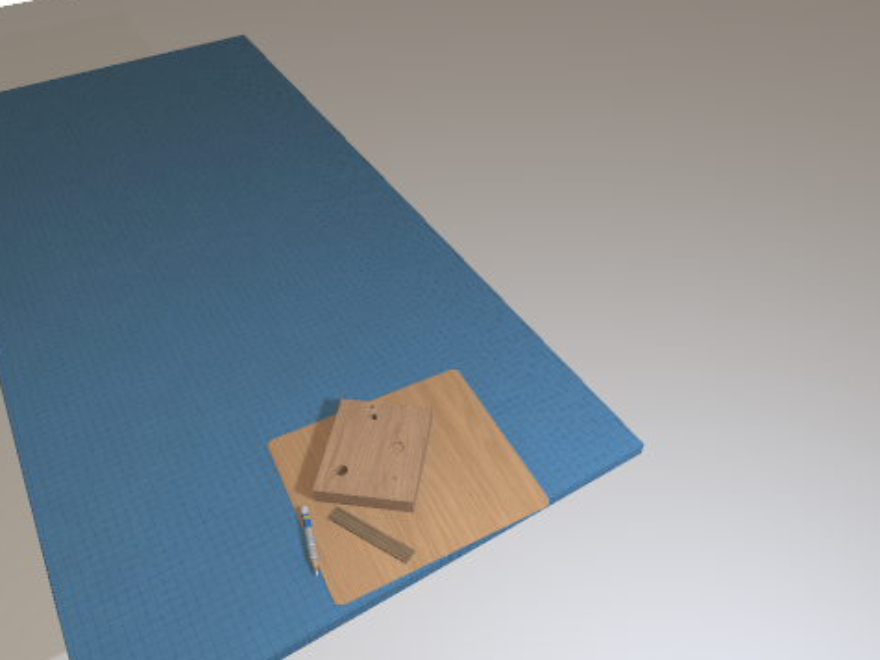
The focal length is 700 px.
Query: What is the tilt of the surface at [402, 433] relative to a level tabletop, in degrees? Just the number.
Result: 2
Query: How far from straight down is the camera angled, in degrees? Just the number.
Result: 45
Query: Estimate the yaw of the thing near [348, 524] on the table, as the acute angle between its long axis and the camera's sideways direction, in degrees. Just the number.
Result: 33
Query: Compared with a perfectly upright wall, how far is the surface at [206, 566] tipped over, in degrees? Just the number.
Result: 90
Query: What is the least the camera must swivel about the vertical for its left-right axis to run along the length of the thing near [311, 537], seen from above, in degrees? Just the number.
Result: 73
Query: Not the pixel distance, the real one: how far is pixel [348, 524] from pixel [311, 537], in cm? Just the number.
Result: 5.5
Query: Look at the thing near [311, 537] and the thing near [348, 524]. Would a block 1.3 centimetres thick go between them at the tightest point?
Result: yes
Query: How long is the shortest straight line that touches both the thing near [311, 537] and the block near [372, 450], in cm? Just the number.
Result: 1.7
